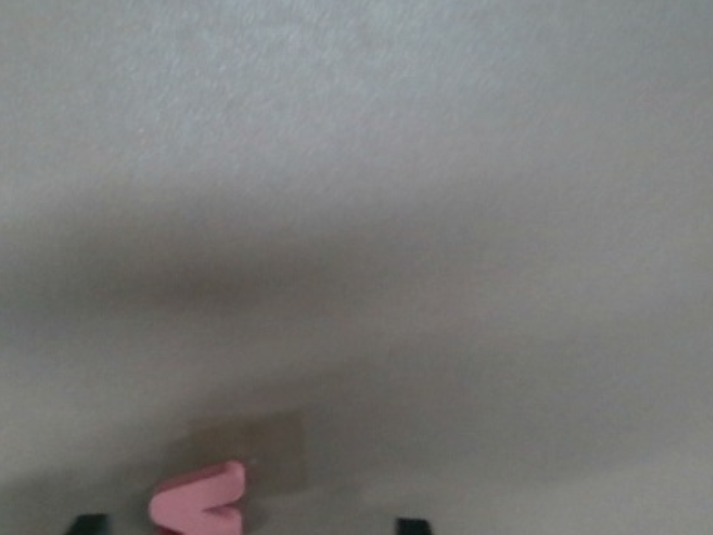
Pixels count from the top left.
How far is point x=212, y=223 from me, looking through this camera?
17.6 centimeters

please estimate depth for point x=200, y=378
18.1 centimeters

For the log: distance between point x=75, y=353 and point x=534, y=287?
12.0 centimeters

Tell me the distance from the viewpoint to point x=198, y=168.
17.3 centimeters

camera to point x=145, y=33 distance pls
16.7 centimeters

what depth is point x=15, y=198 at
16.8 centimeters

